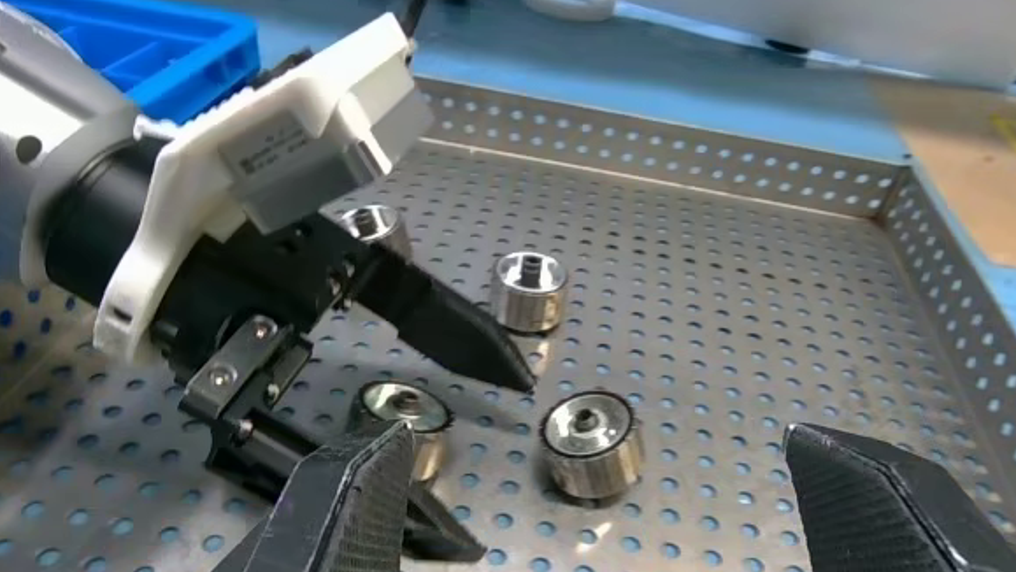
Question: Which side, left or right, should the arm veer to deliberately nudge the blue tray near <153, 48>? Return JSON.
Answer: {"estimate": "left"}

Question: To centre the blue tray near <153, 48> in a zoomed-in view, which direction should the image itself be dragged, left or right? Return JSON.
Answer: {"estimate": "right"}

